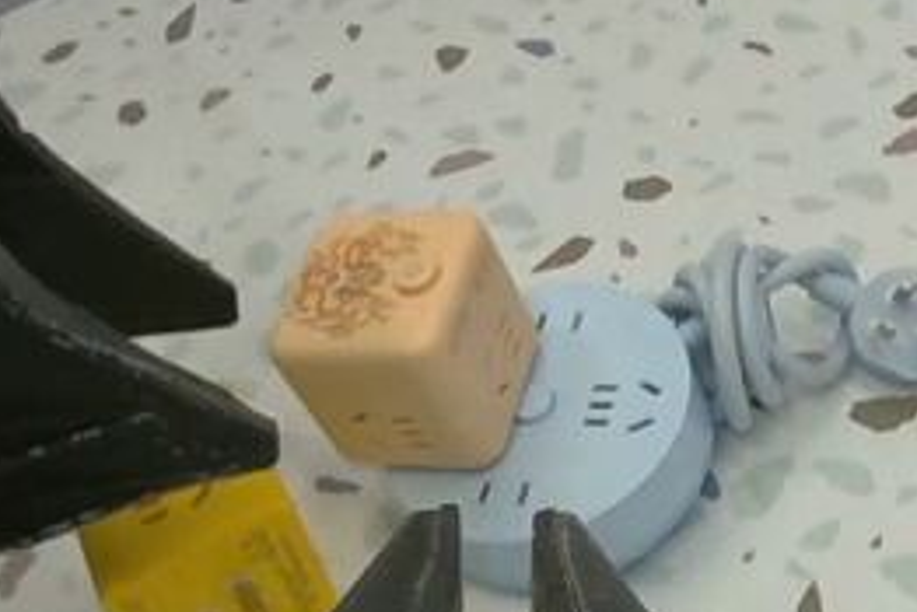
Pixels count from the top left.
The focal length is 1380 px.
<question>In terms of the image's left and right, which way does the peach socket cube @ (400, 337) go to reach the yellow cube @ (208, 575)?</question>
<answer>left</answer>
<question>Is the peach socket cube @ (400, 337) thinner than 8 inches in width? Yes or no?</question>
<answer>yes</answer>
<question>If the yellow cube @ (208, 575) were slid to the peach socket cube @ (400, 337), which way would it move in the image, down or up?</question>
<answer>up</answer>
